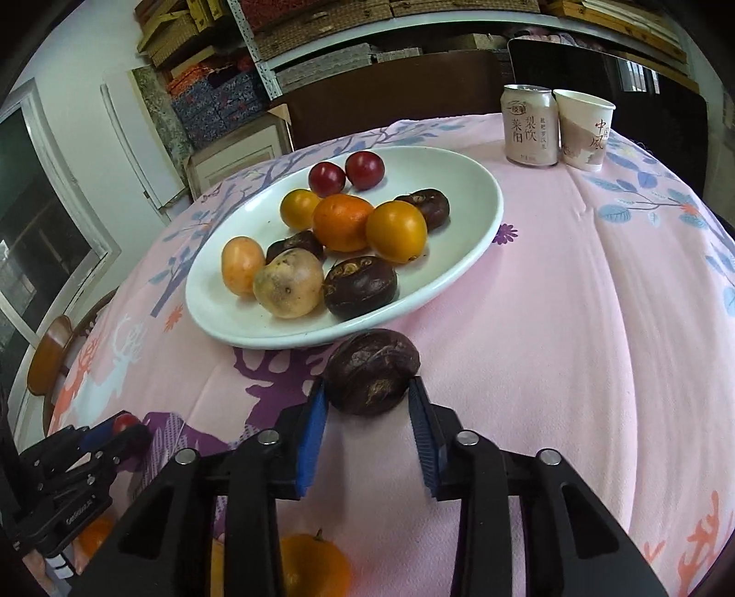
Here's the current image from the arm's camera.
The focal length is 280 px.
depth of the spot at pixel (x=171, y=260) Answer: around 34.5 centimetres
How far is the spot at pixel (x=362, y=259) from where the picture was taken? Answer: around 15.6 centimetres
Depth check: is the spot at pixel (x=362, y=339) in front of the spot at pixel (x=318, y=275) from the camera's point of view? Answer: yep
